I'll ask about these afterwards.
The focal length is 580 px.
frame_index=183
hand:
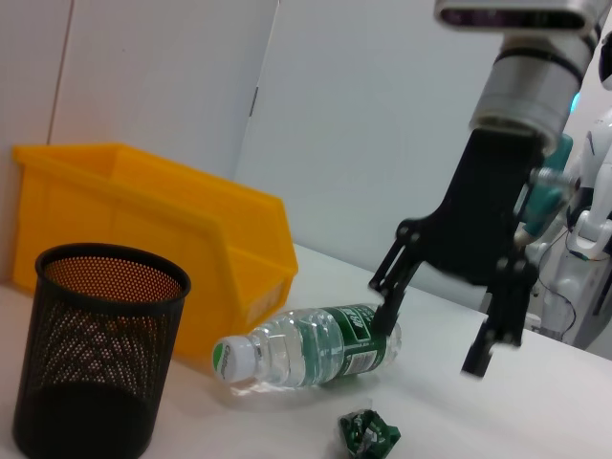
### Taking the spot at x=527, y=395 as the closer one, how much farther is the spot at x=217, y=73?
About 15.3 cm

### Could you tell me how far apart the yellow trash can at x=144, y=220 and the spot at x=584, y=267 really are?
About 163.3 cm

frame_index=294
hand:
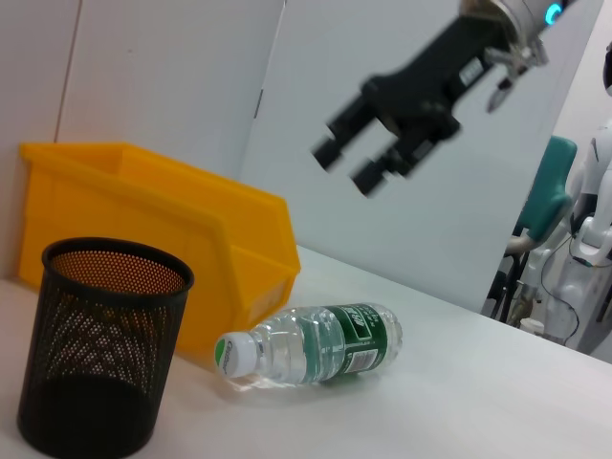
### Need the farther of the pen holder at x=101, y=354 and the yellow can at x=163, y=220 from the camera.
The yellow can

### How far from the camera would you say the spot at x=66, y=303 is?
About 30.2 cm

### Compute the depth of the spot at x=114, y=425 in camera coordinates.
About 32.5 cm

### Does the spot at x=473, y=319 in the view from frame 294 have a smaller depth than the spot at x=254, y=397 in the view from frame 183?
No

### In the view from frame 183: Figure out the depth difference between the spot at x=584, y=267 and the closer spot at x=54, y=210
About 128.3 cm

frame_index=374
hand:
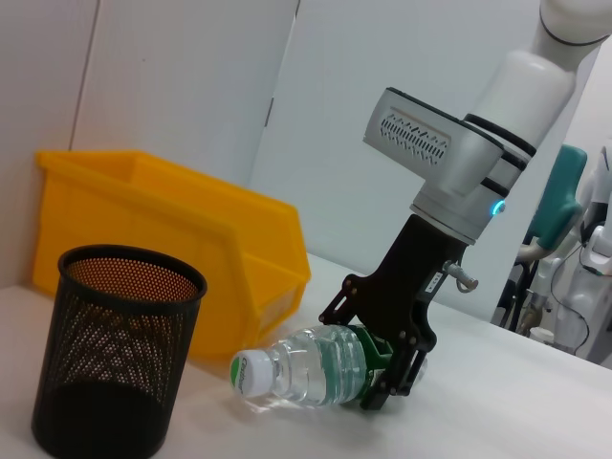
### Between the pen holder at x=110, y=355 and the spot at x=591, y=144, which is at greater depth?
The spot at x=591, y=144

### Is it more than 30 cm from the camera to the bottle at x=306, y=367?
Yes

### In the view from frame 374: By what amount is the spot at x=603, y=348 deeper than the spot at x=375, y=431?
About 143.8 cm

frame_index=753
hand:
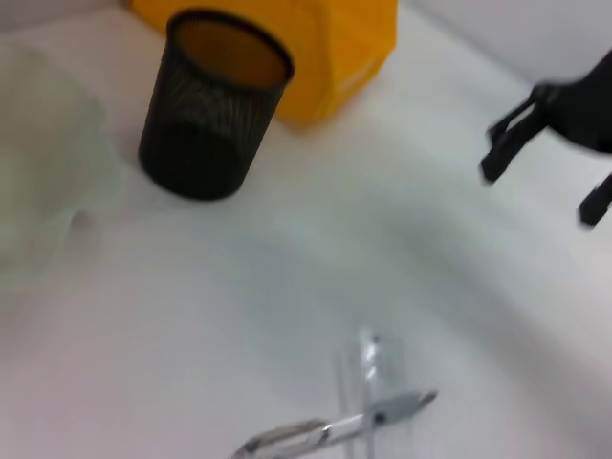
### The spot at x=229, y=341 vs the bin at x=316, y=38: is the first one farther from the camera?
No

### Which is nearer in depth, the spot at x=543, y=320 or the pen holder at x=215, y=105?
The pen holder at x=215, y=105

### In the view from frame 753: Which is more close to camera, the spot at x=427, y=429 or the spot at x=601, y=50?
The spot at x=427, y=429

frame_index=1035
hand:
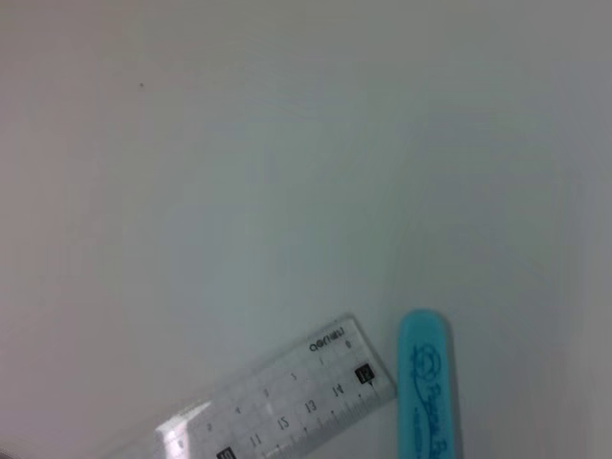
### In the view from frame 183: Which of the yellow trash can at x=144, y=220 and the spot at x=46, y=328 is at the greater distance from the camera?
The yellow trash can at x=144, y=220

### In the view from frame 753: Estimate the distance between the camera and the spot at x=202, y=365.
About 33.5 cm

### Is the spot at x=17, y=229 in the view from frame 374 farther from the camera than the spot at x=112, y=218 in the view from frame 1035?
Yes

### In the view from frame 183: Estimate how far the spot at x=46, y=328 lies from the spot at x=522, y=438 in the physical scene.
About 38.9 cm

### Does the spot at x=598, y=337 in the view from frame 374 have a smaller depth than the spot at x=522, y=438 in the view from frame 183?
No

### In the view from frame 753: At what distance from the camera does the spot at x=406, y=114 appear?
About 65.2 cm

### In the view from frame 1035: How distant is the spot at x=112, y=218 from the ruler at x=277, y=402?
About 8.1 cm

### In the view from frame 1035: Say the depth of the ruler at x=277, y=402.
About 19.3 cm

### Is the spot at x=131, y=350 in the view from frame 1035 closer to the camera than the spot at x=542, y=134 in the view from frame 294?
Yes

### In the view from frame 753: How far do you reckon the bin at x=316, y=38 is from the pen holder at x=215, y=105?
About 13.6 cm

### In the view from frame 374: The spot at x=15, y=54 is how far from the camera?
About 42.3 cm

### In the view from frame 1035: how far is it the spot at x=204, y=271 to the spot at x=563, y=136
About 12.6 cm

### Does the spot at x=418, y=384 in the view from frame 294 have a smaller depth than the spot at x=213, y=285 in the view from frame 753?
No

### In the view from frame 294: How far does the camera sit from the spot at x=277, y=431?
About 40.4 cm

